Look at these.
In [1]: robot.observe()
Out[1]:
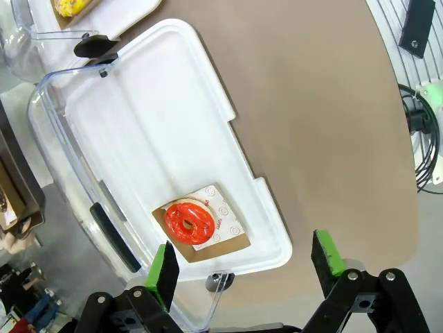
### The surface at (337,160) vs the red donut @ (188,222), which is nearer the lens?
The surface at (337,160).

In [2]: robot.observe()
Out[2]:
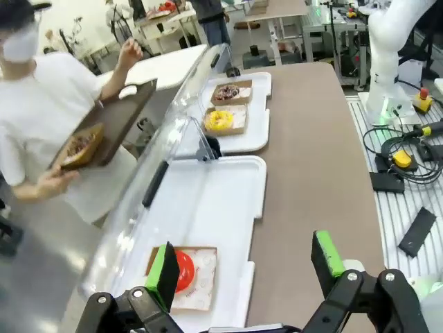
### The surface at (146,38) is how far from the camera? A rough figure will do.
359 cm.

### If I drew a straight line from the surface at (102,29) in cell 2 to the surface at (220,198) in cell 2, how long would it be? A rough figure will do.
482 cm.

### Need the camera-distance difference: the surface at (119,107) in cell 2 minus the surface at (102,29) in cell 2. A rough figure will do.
-316 cm.

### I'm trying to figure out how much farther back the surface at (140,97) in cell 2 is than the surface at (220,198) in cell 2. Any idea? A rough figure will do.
11 cm.

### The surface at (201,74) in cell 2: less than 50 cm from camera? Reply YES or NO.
NO.

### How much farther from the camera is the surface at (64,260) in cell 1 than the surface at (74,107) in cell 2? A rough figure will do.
159 cm.

